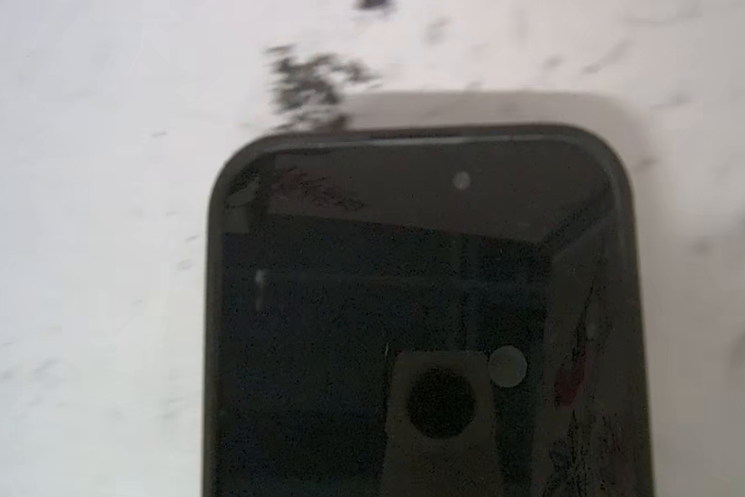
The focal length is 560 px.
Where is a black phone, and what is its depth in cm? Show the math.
Location: (483, 344)
Edge pixels: (203, 481), (651, 481)
Apparent span = 651 − 203 = 448 px
Real span ≈ 7.3 cm
Distance = focal length × real span ÷ apparent span = 560 × 7.3 ÷ 448 = 9.1 cm
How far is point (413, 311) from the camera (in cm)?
9.7
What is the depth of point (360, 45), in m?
0.120
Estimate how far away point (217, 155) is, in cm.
12.1
